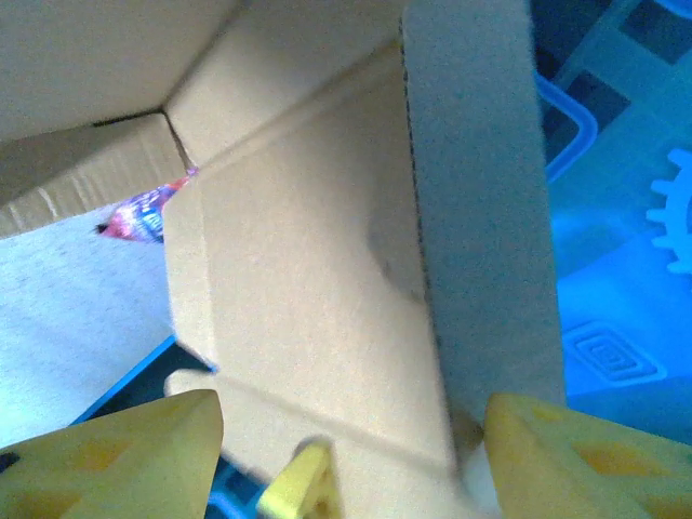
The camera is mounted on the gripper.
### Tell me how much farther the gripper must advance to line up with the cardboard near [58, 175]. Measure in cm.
18.8 cm

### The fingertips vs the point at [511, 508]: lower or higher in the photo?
higher

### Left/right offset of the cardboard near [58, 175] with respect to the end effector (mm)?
186 mm left

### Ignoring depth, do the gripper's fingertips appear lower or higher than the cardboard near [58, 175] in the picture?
lower

